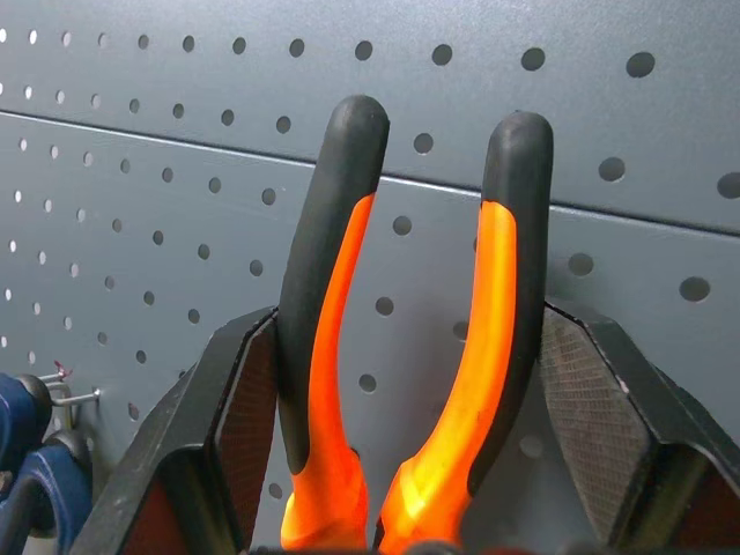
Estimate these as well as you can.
Estimate how far from the lens the small pliers located at x=332, y=346 is. Use inches. No need to be exact. -> 3 inches
Give me the depth of point x=37, y=71. Use inches. No need to be exact. -> 8 inches
how far past point x=323, y=465 is point x=393, y=406, depth-wise
Use inches. No need to be exact. -> 2 inches
